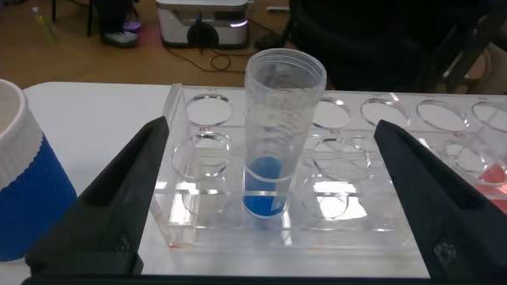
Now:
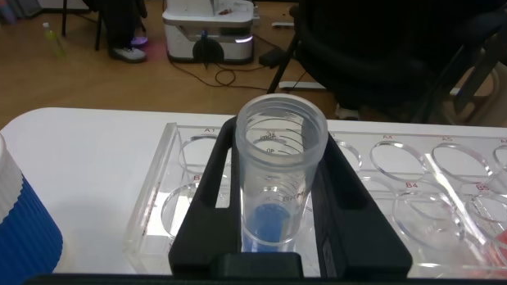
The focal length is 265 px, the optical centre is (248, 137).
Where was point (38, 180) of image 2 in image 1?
hidden
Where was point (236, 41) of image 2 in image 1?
[231, 25]
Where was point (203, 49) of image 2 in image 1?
[198, 34]
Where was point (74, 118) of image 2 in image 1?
[76, 91]
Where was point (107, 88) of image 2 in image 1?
[102, 74]
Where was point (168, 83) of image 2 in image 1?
[163, 68]
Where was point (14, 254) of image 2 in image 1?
[36, 201]
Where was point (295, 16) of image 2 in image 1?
out of view
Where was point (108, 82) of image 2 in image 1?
[102, 68]
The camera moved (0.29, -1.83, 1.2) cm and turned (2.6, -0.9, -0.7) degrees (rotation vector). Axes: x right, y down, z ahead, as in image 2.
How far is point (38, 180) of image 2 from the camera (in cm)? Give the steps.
Match in image 1: hidden, so can't triangulate
Estimated depth ≈ 21.2 cm
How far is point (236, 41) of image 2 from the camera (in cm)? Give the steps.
Match in image 1: (231, 25)
Lens distortion: small
Without the rotation = (231, 25) rotated by (-2.6, 0.9, 0.7) degrees = (237, 39)
Parallax in y = 39 − 41 = -2 px, too small to triangulate
Estimated depth ≈ 166.9 cm
